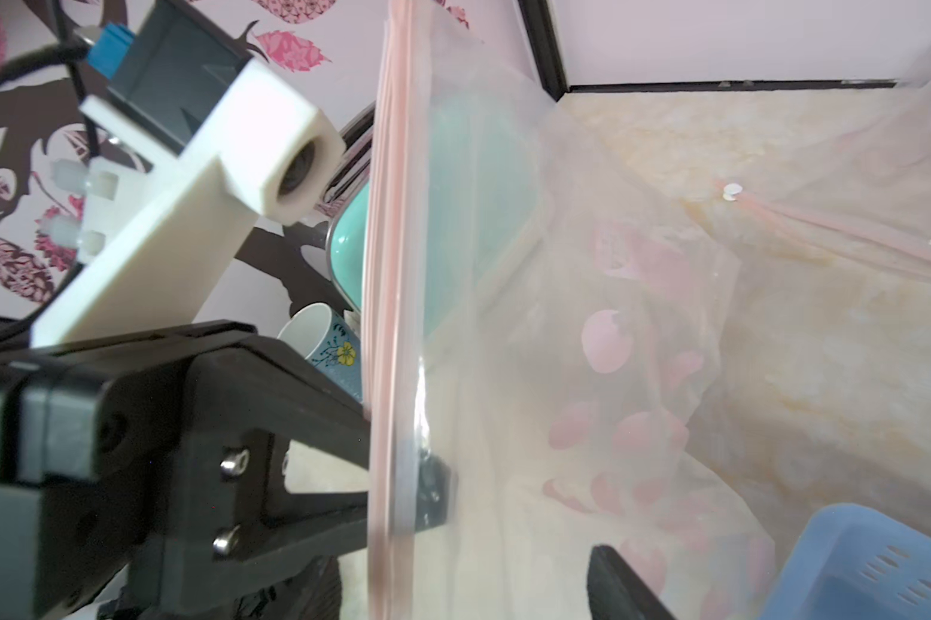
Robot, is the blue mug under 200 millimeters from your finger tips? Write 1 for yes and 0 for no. 0
